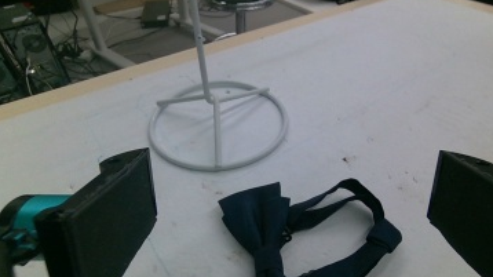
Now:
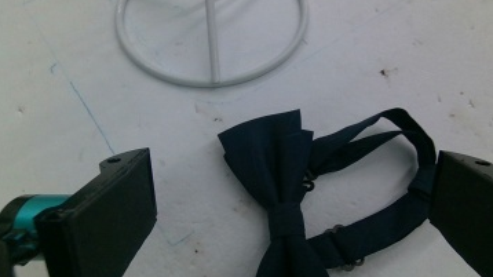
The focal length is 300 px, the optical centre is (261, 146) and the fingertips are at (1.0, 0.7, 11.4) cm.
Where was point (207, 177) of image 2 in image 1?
[208, 234]
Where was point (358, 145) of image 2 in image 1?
[325, 209]
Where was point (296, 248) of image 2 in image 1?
out of view
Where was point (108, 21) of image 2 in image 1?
[143, 128]
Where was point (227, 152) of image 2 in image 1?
[225, 213]
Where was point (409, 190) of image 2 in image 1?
[367, 240]
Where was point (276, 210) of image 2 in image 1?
[260, 251]
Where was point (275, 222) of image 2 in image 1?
[259, 261]
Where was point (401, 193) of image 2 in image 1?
[361, 244]
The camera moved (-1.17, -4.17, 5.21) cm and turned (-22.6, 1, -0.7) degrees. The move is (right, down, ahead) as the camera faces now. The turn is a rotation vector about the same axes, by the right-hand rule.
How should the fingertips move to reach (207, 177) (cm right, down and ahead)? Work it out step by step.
In image 1: (208, 234)
Lens distortion: small
Without the rotation = (208, 234) rotated by (22.6, -1, 0.7) degrees = (204, 113)
Disparity in y = 113 - 177 = -64 px
Pixels from centre = 113 - 146 = -33 px
Depth = (focal length * move down - pixels from centre * move ahead) / disparity = (300 * (-4.17) - (-33) * 5.21) / (-64) = (-1251 - (-171.93)) / (-64) = -1079.07 / (-64) = 16.9 cm
Right of the camera = (x - centre x) * depth / focal length = (207 - 261) * 16.9 / 300 = -3.0 cm
Down from the camera = (y - centre y) * depth / focal length = (177 - 146) * 16.9 / 300 = 1.7 cm
Offset = (right, down, depth) - fingertips = (-3.0, 1.7, 16.9) - (1.0, 0.7, 11.4) = (-4.0, 1.0, 5.5) cm
Between the fingers? no
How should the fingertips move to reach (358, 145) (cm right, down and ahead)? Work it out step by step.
In image 1: (325, 209)
Lens distortion: small
Without the rotation = (325, 209) rotated by (22.6, -1, 0.7) degrees = (319, 90)
Disparity in y = 90 - 145 = -55 px
Pixels from centre = 90 - 146 = -56 px
Depth = (focal length * move down - pixels from centre * move ahead) / disparity = (300 * (-4.17) - (-56) * 5.21) / (-55) = (-1251 - (-291.76)) / (-55) = -959.24 / (-55) = 17.4 cm
Right of the camera = (x - centre x) * depth / focal length = (358 - 261) * 17.4 / 300 = 5.6 cm
Down from the camera = (y - centre y) * depth / focal length = (145 - 146) * 17.4 / 300 = -0.1 cm
Offset = (right, down, depth) - fingertips = (5.6, -0.1, 17.4) - (1.0, 0.7, 11.4) = (4.6, -0.8, 6.0) cm
Between the fingers? no
